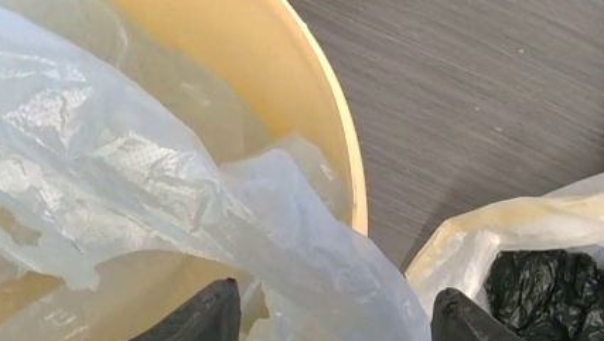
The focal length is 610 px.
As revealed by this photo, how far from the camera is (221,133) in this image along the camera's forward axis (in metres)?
0.24

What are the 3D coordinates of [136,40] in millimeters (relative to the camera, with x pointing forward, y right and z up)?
(245, -63, 50)

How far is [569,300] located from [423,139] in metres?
0.15

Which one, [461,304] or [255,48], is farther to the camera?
[255,48]

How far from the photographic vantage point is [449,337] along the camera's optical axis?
116 mm

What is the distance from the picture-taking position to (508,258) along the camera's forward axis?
40.3cm

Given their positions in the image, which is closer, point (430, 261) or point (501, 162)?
point (430, 261)

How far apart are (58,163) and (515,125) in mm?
362

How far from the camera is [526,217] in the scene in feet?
1.18

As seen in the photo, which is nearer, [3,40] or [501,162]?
[3,40]

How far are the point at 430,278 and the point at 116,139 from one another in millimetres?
294

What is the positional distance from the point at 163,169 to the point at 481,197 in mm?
326

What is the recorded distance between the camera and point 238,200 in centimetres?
15.3

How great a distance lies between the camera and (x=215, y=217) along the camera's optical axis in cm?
15.5

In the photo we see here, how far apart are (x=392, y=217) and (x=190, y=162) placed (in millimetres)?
296

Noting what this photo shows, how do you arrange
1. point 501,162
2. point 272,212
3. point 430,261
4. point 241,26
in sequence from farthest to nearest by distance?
1. point 501,162
2. point 430,261
3. point 241,26
4. point 272,212

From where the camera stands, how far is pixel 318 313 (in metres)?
0.16

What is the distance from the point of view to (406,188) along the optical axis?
44.0cm

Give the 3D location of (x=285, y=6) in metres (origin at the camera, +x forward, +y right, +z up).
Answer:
(0.203, -0.005, 0.052)

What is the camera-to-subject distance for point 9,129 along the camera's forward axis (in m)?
0.17

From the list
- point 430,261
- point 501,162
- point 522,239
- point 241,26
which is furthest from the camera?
point 501,162

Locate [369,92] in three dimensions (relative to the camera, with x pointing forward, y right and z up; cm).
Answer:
(45.6, 5.1, 5.7)

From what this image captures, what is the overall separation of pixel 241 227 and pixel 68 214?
49mm
